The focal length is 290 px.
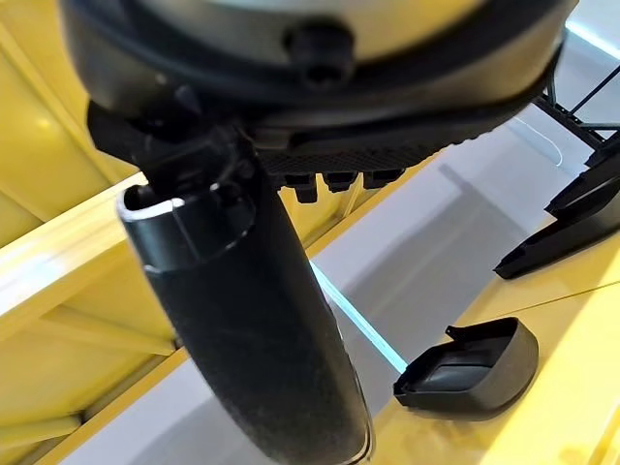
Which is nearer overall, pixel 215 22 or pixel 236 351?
pixel 215 22

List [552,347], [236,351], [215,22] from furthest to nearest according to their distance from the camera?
[552,347] → [236,351] → [215,22]

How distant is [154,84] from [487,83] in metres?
0.058

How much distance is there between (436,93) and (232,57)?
35 mm

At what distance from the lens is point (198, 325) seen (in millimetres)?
60

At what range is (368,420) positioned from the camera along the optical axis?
3.89 inches

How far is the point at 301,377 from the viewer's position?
7.2 cm

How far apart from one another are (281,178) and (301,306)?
41 mm

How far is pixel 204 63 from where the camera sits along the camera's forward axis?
46 mm

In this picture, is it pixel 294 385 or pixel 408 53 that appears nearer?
pixel 408 53

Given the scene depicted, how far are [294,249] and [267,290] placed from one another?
0.012 m

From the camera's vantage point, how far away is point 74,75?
406 millimetres

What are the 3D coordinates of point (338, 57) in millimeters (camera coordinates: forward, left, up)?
(45, -5, 29)

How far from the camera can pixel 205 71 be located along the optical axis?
0.153 feet

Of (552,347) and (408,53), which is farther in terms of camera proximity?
(552,347)

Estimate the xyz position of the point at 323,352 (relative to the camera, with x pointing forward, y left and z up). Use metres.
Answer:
(0.074, -0.004, -0.028)

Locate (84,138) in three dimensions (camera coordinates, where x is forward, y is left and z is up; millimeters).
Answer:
(465, 358, 167)

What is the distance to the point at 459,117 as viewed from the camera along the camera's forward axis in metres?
0.057

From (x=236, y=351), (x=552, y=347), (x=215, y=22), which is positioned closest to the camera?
(x=215, y=22)

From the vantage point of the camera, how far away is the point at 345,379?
8.3 centimetres

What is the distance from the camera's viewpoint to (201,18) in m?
0.041
